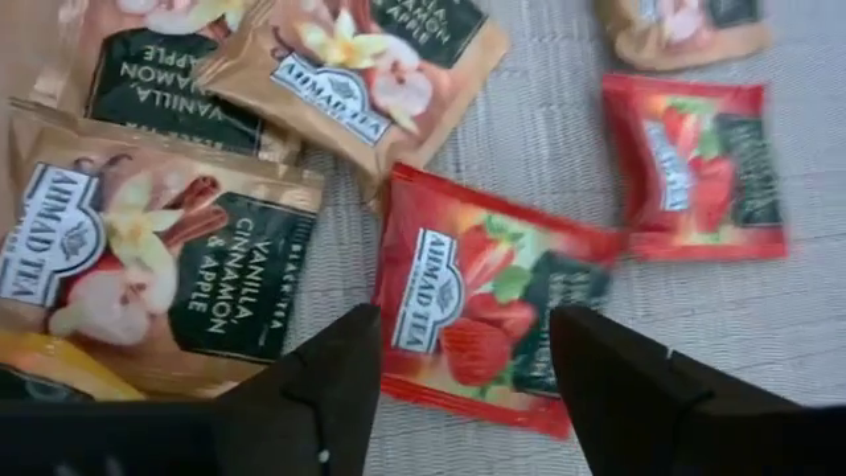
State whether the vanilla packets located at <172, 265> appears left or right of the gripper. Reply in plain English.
The side of the gripper that the vanilla packets located at <172, 265> is on is the left.
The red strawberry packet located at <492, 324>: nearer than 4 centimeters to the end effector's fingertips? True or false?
True.
